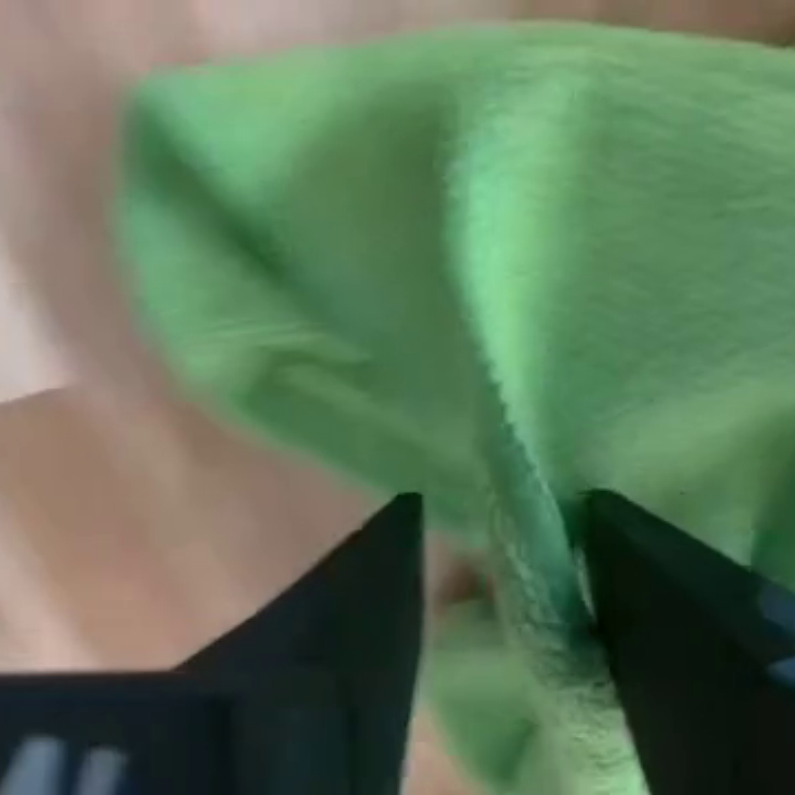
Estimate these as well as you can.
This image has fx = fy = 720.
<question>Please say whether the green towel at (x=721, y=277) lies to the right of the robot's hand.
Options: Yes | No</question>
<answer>Yes</answer>
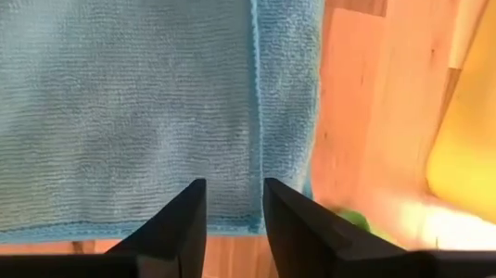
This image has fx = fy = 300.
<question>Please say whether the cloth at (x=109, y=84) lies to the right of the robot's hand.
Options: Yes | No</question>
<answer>No</answer>
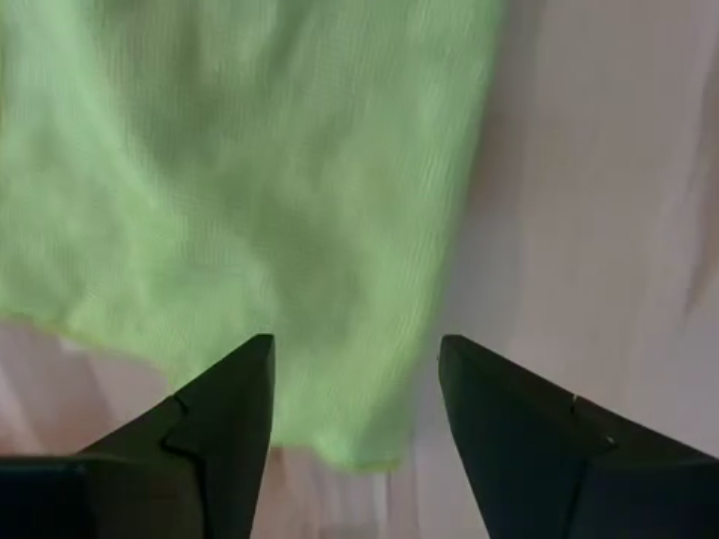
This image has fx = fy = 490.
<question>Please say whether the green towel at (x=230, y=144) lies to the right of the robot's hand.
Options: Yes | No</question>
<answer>No</answer>
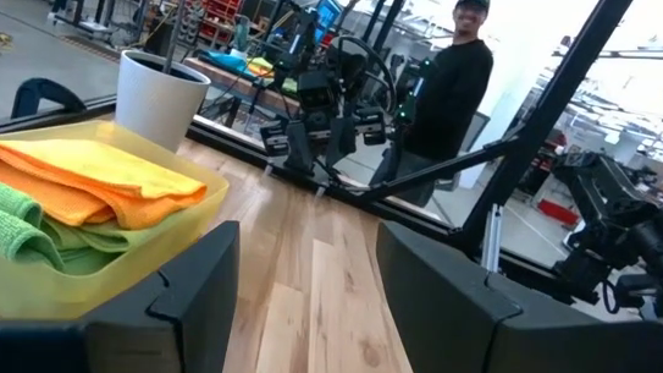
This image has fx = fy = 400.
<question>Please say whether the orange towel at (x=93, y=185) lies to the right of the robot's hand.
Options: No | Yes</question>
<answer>No</answer>
